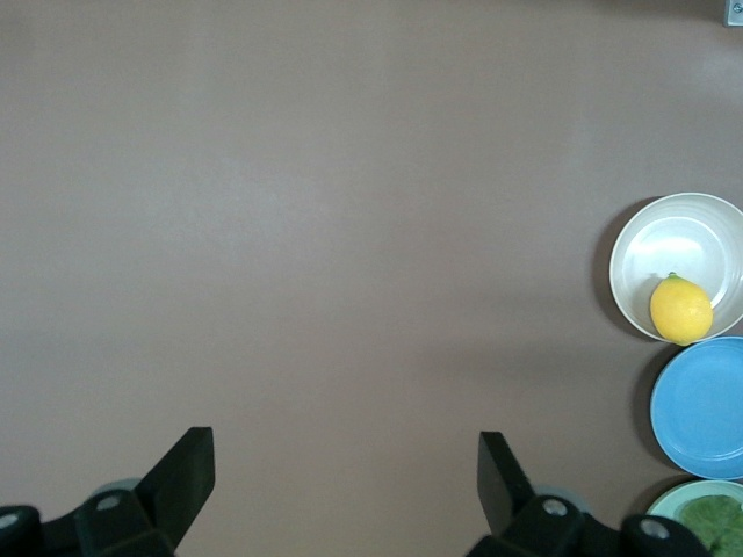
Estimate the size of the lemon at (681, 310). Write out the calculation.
Real size ≈ 7.6 cm
Edge pixels: (666, 339), (695, 285)
Size in pixels = sqrt((695 - 666)^2 + (339 - 285)^2) = 61 px
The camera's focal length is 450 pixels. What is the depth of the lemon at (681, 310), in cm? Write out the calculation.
Depth = focal length * real size / size in pixels = 450 * 7.6 / 61 = 56.1 cm
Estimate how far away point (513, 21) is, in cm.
58.8
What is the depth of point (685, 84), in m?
0.589
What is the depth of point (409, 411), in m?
0.631
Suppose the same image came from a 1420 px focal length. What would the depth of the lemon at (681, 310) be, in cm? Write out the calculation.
Depth = focal length * real size / size in pixels = 1420 * 7.6 / 61 = 176.9 cm
